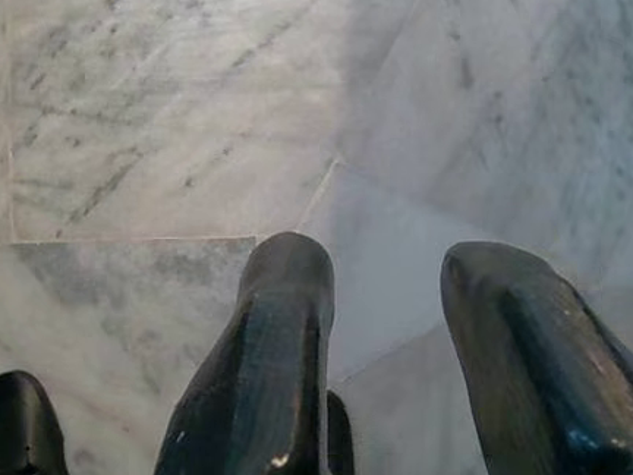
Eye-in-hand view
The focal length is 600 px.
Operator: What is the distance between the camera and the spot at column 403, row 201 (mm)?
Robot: 649 millimeters.
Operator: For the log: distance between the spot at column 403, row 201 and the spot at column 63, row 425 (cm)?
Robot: 44.7 centimeters.
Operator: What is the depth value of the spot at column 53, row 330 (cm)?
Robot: 65.8 centimeters.
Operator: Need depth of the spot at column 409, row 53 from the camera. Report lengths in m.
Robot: 0.664 meters.
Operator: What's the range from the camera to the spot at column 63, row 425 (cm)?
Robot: 64.6 centimeters.
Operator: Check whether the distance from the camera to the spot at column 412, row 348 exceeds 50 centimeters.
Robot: Yep.
